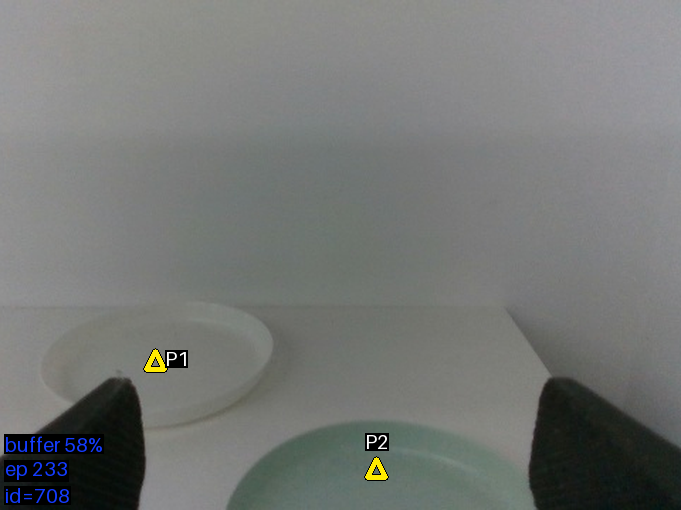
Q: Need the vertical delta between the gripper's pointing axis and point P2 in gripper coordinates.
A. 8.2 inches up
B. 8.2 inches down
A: B
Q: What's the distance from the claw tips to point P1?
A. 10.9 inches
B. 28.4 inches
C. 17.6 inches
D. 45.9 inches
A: C
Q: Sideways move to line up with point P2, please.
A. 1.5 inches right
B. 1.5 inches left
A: A
